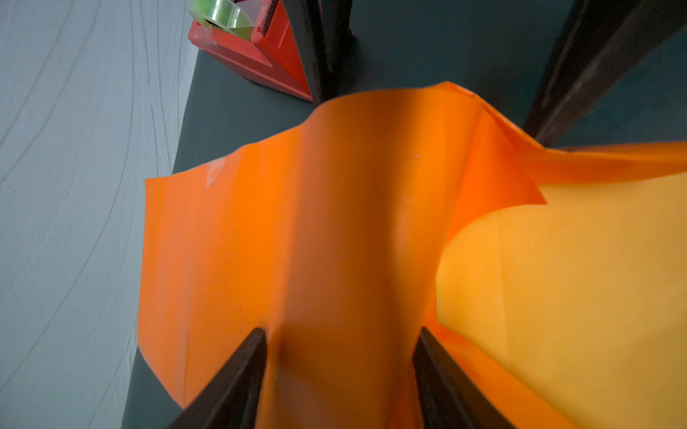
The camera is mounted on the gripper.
Can you tell how far the surface at (x=604, y=116) is from the camera?
[1] 10.0 cm
[2] 18.8 cm
[3] 35.1 cm
1
What distance is the surface at (x=546, y=245) from the camera at?
[1] 10.3 cm
[2] 6.6 cm
[3] 4.2 cm
1
So is the surface at (x=423, y=379) further from the camera than 4 cm, would you say?
[1] No
[2] Yes
2
What's the depth to the surface at (x=134, y=389)?
[1] 35.6 cm
[2] 53.7 cm
1
Of the two, the surface at (x=97, y=59) and the surface at (x=535, y=357), which one is farther back?
[1] the surface at (x=535, y=357)
[2] the surface at (x=97, y=59)
2
How far is the surface at (x=97, y=59) to the surface at (x=604, y=116)?
[1] 96.4 cm
[2] 52.0 cm
2
how far away is the surface at (x=291, y=332) from the camera in this shot
[1] 9.1 cm
[2] 4.8 cm
[3] 2.5 cm
1
